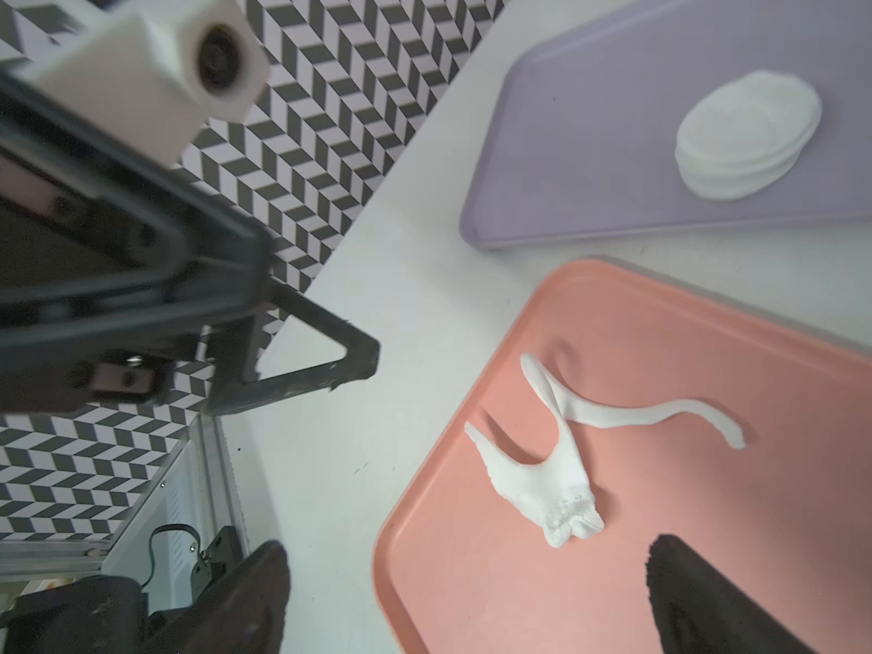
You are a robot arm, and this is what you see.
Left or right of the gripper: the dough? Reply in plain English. Right!
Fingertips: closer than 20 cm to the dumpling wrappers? No.
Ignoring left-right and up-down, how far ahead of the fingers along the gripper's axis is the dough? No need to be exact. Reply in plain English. 10 cm in the pointing direction.
